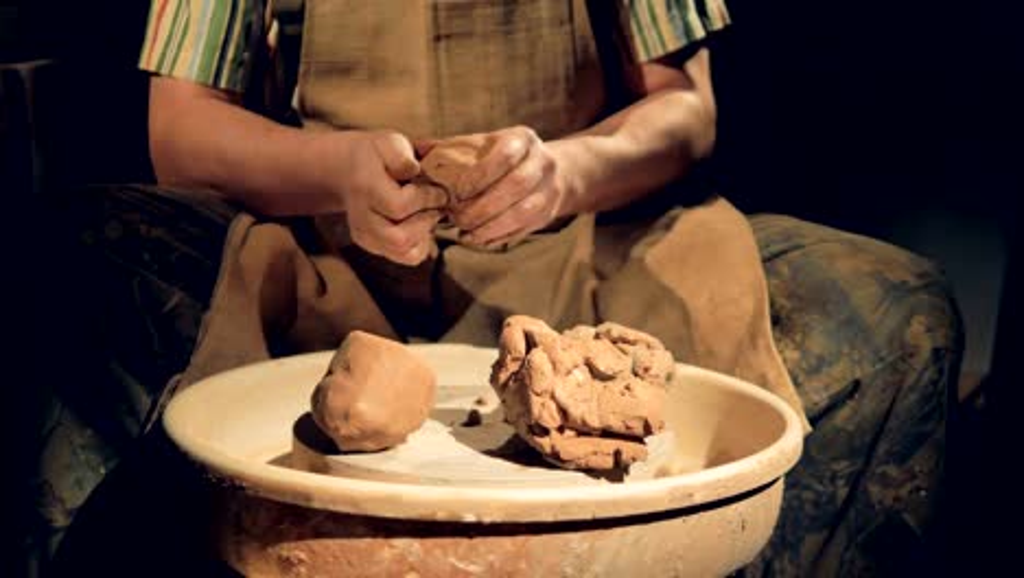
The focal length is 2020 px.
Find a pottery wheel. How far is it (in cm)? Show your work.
Location: (475, 445)
Edge pixels: (169, 432), (795, 458)
Span in pixels = sqrt((795 - 169)^2 + (458 - 432)^2) = 627 px
True span: about 48.1 cm
Depth = focal length * true span / span in pixels = 2020 * 48.1 / 627 = 155.0 cm
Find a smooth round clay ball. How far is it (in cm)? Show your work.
Location: (373, 392)
Edge pixels: (324, 430), (421, 360)
Span in pixels = sqrt((421 - 324)^2 + (430 - 360)^2) = 120 px
True span: about 9.0 cm
Depth = focal length * true span / span in pixels = 2020 * 9.0 / 120 = 151.5 cm
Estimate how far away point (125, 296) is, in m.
1.75
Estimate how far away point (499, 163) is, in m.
1.68
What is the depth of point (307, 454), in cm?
154.3
